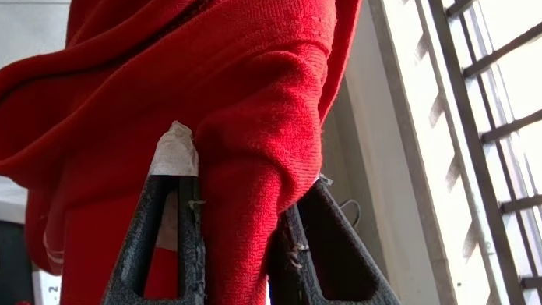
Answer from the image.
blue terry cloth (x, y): no blue terry cloth in this image
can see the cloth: yep
